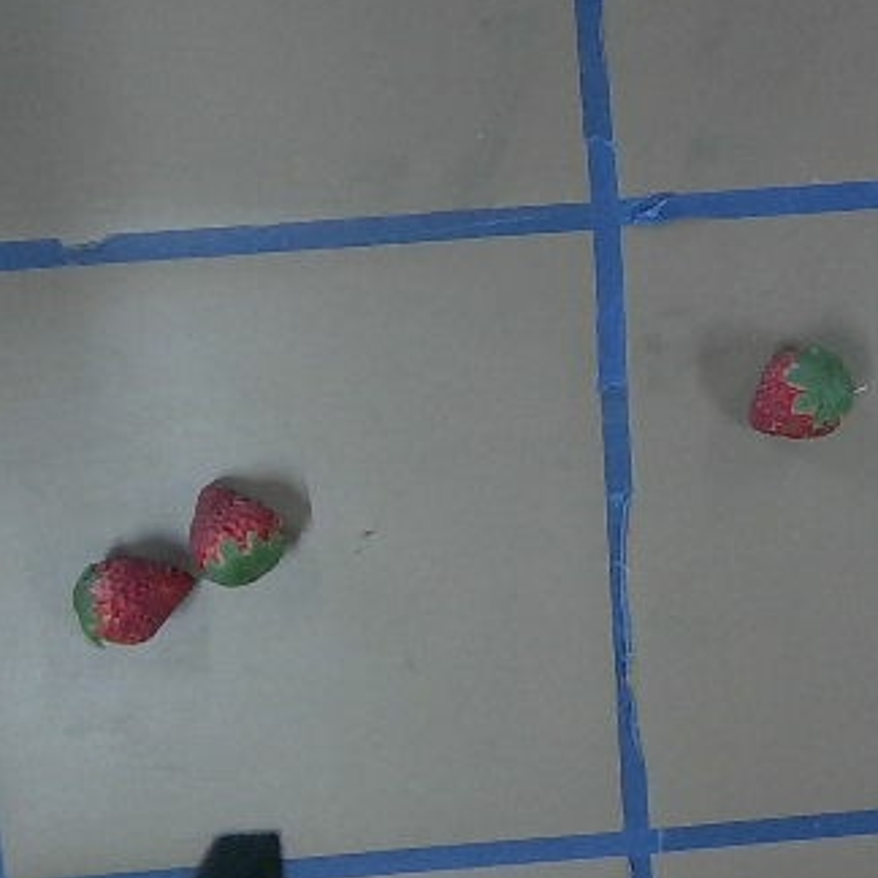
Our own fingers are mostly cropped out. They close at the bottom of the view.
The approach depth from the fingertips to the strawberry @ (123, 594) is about 0.265 m.
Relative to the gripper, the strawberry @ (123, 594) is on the left.
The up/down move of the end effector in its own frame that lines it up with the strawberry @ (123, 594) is 0.036 m down.
